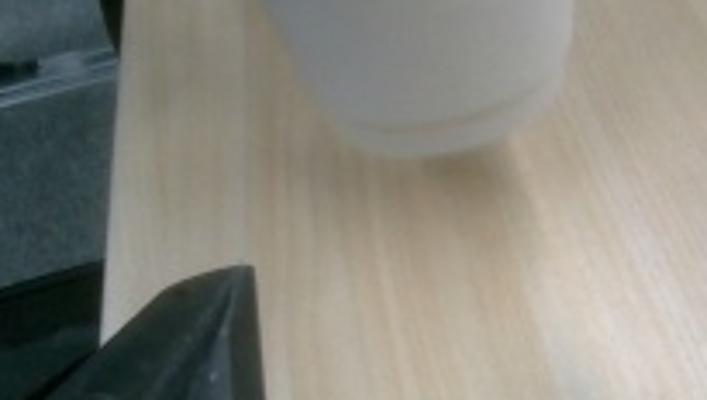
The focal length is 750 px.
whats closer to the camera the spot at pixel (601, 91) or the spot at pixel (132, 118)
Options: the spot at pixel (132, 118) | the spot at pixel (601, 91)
the spot at pixel (601, 91)
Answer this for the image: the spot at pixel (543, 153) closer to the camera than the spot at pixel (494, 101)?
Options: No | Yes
No
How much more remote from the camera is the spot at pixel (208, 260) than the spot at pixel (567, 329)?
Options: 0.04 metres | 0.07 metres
0.04 metres
